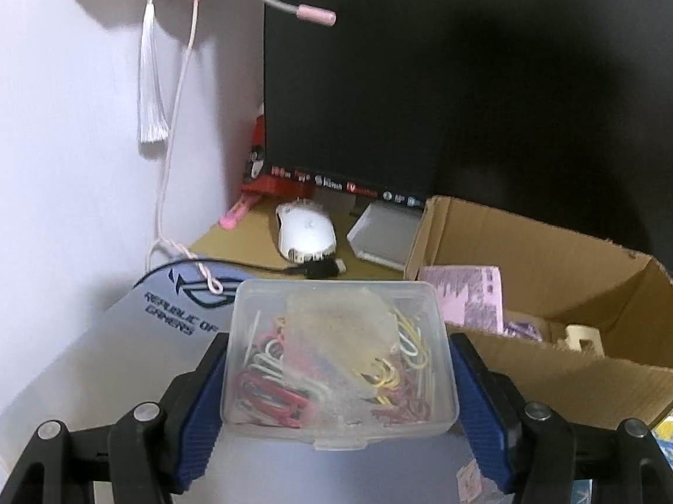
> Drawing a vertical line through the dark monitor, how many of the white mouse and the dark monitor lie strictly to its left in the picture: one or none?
one
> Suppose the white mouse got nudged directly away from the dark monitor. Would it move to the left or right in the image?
left
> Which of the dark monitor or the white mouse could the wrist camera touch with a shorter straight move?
the dark monitor
